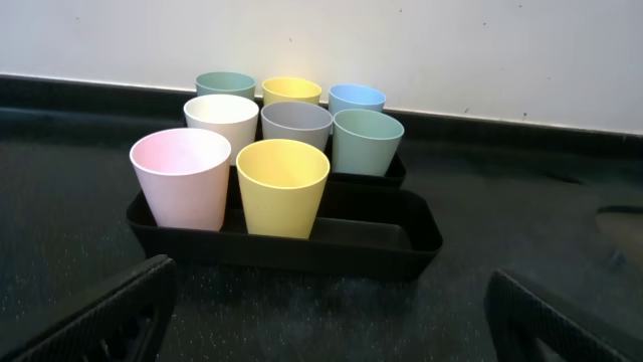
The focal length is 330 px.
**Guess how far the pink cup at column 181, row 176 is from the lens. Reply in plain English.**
About 22.9 centimeters.

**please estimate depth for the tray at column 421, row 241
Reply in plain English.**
30.4 centimeters.

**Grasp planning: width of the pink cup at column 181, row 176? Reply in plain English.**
Roughly 6.4 centimeters.

